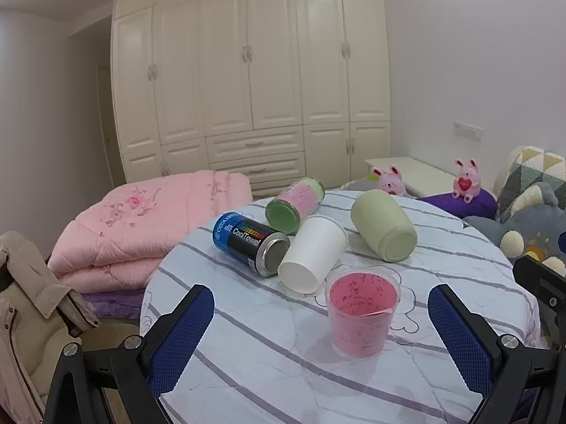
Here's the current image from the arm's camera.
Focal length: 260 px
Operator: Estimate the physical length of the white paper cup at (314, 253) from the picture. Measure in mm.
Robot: around 105 millimeters
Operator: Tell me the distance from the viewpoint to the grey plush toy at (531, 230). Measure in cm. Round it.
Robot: 61 centimeters or so.
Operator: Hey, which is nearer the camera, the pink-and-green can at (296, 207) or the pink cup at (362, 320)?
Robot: Going with the pink cup.
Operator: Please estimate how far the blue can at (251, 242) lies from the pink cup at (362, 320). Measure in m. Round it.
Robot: It's about 0.19 meters.
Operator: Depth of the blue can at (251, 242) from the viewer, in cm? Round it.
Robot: 32 centimeters, roughly.
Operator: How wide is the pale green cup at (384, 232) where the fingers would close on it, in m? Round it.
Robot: I'd say 0.07 meters.
